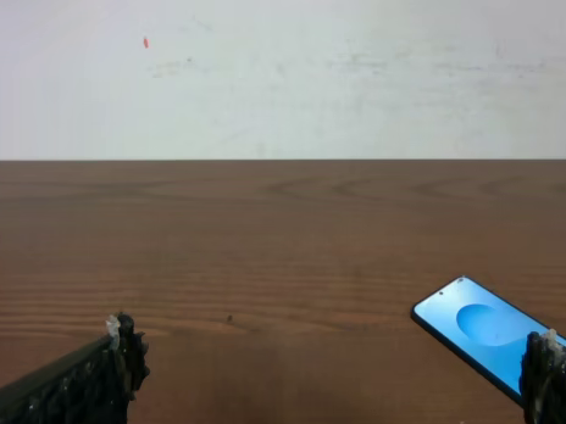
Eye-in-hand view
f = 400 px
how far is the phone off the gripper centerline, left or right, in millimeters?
113 mm to the right
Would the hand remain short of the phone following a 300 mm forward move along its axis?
No
